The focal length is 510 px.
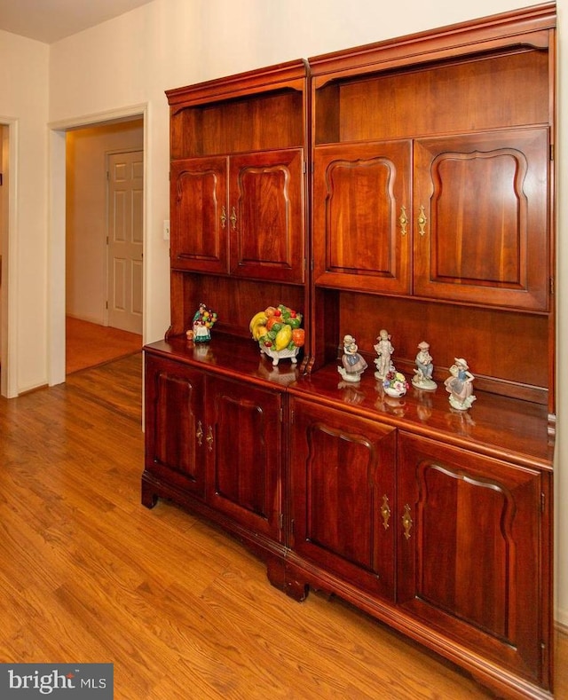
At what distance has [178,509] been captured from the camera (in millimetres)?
2535

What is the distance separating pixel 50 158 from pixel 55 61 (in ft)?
2.30

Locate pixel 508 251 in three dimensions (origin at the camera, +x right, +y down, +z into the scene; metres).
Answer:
(0.69, -0.30, 1.55)

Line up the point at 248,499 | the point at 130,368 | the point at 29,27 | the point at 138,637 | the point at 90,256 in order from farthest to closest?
1. the point at 90,256
2. the point at 130,368
3. the point at 29,27
4. the point at 248,499
5. the point at 138,637

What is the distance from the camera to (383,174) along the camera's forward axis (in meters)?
1.75

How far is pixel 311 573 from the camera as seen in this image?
1.89 metres

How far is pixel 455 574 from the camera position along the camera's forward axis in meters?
1.56

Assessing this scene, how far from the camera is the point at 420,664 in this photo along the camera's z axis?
5.47 ft

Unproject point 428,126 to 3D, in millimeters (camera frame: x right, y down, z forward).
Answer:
(550, -853, 1929)

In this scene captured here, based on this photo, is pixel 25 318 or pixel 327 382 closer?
pixel 327 382

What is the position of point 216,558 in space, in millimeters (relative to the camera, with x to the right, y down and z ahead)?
(-293, 900, 2182)

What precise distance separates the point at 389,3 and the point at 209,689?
2574mm

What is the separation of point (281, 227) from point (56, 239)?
2835 mm

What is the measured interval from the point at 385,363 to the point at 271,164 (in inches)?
36.3

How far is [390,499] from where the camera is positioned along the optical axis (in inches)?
65.2

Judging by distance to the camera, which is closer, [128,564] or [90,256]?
[128,564]

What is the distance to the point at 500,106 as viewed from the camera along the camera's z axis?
177 cm

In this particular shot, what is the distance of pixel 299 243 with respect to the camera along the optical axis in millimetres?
2008

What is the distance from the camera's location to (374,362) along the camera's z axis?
211 centimetres

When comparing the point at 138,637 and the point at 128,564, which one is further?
the point at 128,564

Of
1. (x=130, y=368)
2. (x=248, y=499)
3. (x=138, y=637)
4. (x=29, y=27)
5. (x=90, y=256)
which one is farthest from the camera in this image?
(x=90, y=256)

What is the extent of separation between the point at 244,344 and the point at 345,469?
0.96 m

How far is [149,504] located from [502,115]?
7.49ft
